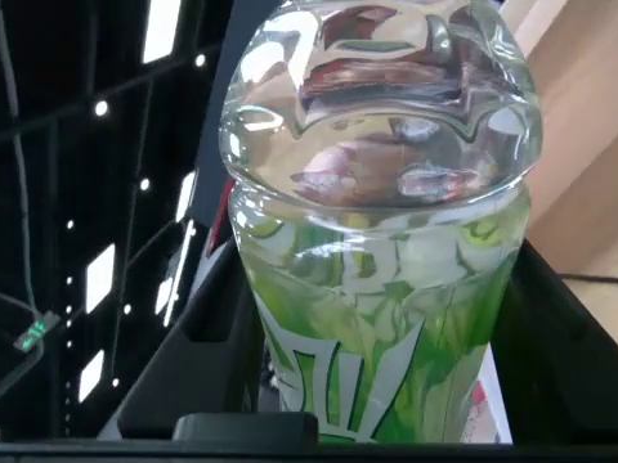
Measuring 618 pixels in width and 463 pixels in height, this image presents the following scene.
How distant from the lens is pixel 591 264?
402 mm

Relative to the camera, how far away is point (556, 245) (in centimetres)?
46.9

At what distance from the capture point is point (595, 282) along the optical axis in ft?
1.263

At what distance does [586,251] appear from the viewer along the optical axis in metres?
0.416

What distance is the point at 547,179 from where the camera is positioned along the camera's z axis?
0.496m

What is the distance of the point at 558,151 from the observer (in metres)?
0.473

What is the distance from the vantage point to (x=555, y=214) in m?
0.498

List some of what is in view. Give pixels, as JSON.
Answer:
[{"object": "bottle", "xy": [375, 257]}]
